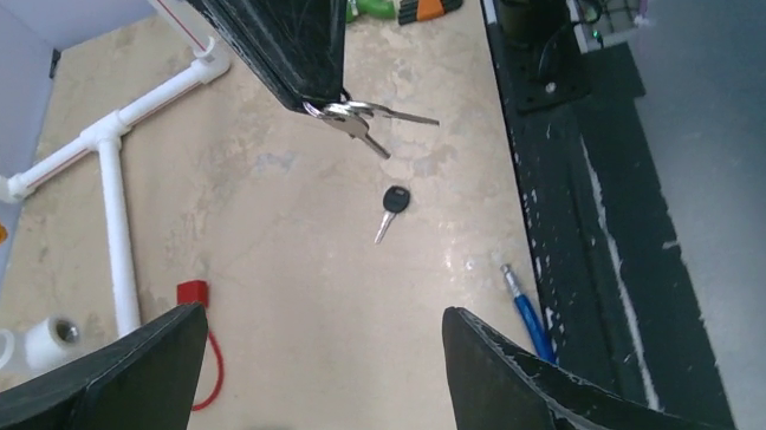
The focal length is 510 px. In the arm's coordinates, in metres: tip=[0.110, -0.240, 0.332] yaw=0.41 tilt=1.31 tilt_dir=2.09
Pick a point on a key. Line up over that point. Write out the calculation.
Key: pixel (398, 196)
Where the gripper would land: (487, 416)
Gap right in the image ≈ -0.063 m
Gap up in the image ≈ 0.215 m
Image right, in the arm's axes = (cos(yaw), sin(yaw)) = (cos(0.41), sin(0.41)) = (0.917, 0.399)
Image up, in the arm's axes = (-sin(yaw), cos(yaw)) = (-0.399, 0.917)
Move = gap right · image right + gap up · image up = -0.063 · (0.917, 0.399) + 0.215 · (-0.399, 0.917) = (-0.144, 0.172) m
New position = tip + move = (0.110, -0.240) + (-0.144, 0.172) = (-0.034, -0.068) m
Length of the move = √((-0.144)² + 0.172²) = 0.224 m
Lined up before moving (within 0.02 m)? 0.224 ≥ 0.02, so no
